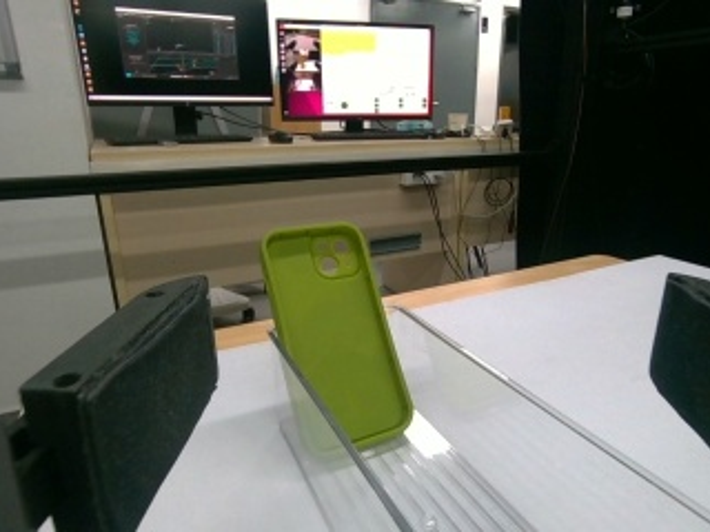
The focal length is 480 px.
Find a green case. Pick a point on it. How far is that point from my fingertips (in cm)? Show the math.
Where the fingertips would meet: pixel (421, 297), depth ≈ 11.4 cm
Green case: pixel (331, 326), depth ≈ 33.0 cm
Forward = object depth − fingertip depth = 33.0 − 11.4 = 21.6 cm
Right of the fingertips ≈ -4.3 cm
Down from the fingertips ≈ 3.5 cm
Distance = √(forward² + right² + down²) = √(21.6² + (-4.3)² + 3.5²) = 22.3 cm
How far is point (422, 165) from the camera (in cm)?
133.0
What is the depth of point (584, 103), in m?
1.541
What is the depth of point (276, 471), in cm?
29.6
